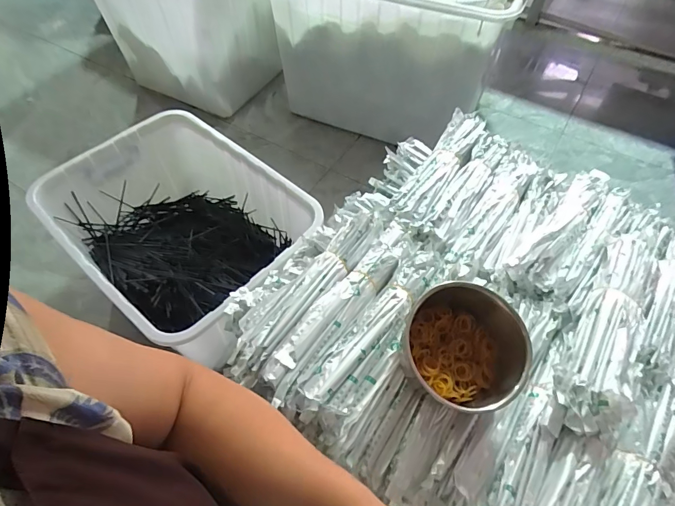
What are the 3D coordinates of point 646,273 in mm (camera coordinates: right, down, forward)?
(396, 27, 521)

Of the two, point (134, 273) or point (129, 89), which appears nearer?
point (134, 273)

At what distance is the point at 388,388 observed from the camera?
476 millimetres

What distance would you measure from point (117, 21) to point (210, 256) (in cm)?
128.2

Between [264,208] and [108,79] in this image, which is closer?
[264,208]

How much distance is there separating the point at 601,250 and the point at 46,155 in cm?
208.8

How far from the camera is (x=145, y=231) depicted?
1346mm

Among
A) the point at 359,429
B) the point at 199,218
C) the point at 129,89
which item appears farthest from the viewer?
the point at 129,89

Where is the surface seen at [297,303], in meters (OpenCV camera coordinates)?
(-0.053, 0.066, 0.531)

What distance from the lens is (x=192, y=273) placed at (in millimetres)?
1175

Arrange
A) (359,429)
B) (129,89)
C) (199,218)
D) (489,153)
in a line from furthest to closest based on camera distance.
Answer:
(129,89) > (199,218) > (489,153) > (359,429)

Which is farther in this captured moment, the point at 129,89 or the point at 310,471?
the point at 129,89

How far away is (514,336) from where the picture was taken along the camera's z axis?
1.438 feet

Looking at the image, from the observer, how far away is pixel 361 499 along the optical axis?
0.279 metres

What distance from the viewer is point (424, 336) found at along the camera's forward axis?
47.7 cm

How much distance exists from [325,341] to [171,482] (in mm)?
282

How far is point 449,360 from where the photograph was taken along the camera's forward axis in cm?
47.5

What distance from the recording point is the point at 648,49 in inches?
82.59

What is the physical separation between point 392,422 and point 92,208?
116.6cm

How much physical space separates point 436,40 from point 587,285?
1.157 metres

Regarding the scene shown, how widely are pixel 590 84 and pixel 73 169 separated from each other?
2565mm

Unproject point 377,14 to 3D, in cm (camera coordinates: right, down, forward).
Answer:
(13.4, -80.6, 137.0)

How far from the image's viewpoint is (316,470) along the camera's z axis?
29.4cm
